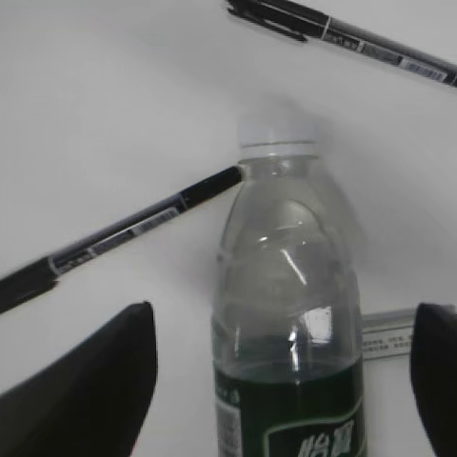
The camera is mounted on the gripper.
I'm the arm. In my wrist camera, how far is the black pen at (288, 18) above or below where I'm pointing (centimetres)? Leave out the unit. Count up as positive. +7.7
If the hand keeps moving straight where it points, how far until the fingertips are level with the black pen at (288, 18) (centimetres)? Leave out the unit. 12.7
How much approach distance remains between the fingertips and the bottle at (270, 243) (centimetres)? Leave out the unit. 9.4
